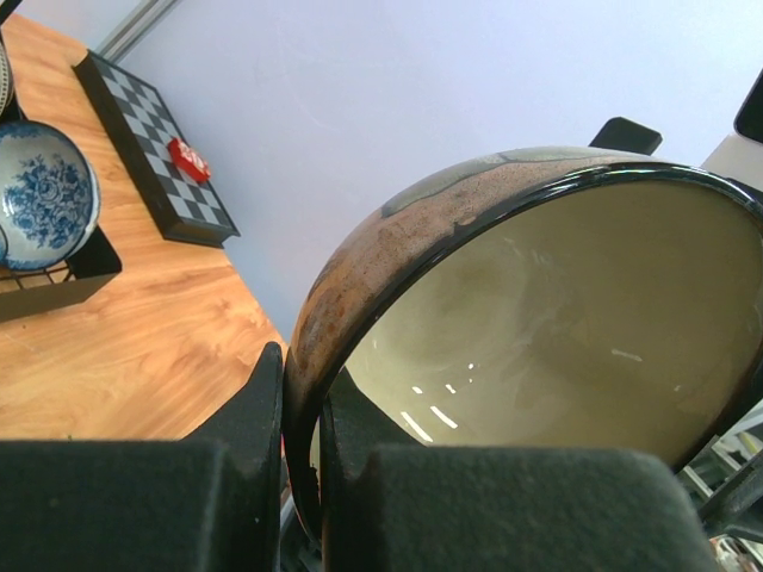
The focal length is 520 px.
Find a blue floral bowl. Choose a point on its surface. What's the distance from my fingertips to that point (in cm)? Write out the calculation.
Where the fingertips would meet: at (303, 355), depth ≈ 14.9 cm
Blue floral bowl: at (24, 187), depth ≈ 44.4 cm
Forward = object depth - fingertip depth = 44.4 - 14.9 = 29.5 cm
Right of the fingertips ≈ -24.4 cm
Down from the fingertips ≈ -10.9 cm
Total distance = sqrt(forward^2 + right^2 + down^2) = sqrt(29.5^2 + (-24.4)^2 + (-10.9)^2) = 39.8 cm
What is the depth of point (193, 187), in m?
0.782
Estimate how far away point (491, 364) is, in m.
0.173
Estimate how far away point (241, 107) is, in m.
0.853
